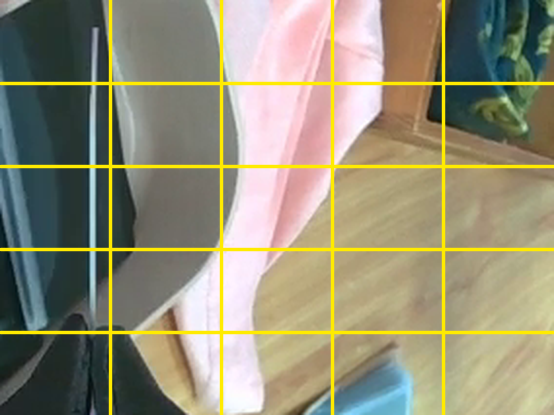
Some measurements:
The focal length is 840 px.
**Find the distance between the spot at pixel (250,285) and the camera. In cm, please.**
33.6 centimetres

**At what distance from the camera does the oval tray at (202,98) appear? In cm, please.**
24.8 centimetres

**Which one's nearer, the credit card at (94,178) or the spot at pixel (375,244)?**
the credit card at (94,178)

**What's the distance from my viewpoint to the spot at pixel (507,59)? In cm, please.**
39.2 centimetres

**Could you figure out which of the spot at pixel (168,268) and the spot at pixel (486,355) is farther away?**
the spot at pixel (486,355)

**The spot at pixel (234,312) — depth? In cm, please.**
33.0 centimetres

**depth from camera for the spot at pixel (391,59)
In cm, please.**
33.6 centimetres

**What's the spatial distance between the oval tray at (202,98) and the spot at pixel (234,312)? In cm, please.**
10.9 centimetres

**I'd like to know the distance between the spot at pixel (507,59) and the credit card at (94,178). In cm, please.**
21.9 centimetres

